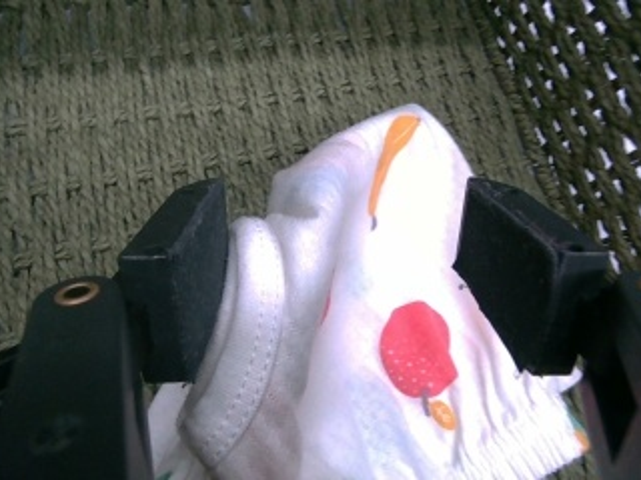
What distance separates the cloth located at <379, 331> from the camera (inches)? 5.4 in
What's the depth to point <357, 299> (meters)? 0.140 m
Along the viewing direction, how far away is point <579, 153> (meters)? 0.181 m
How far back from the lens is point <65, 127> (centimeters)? 16.9 cm
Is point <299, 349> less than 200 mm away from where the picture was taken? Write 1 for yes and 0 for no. 1
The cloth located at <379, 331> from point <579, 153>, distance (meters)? 0.119 m
